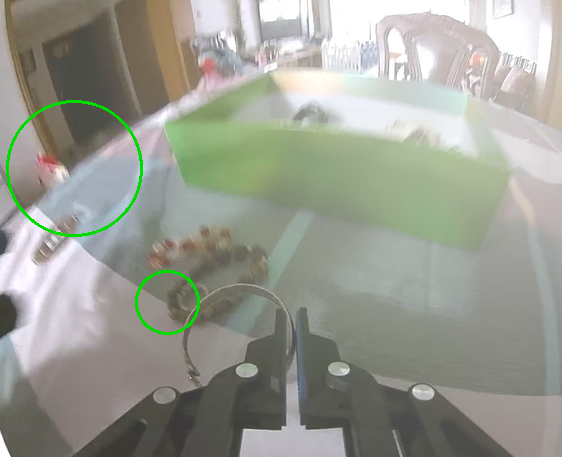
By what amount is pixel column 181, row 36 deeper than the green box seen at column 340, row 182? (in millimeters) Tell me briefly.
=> 2238 millimetres farther.
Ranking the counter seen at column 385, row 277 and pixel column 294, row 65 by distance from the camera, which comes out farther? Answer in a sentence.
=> That's pixel column 294, row 65.
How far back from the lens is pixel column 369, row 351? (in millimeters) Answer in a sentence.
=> The depth is 129 millimetres.
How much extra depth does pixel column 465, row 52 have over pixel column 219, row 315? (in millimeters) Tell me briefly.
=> Just about 449 millimetres.
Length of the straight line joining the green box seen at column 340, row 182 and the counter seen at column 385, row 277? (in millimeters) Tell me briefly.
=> ~71 millimetres
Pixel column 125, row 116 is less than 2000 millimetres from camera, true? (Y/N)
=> N
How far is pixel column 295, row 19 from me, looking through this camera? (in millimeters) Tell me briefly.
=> Approximately 3960 millimetres.
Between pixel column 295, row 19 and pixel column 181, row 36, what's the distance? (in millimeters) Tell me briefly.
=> Around 2673 millimetres.
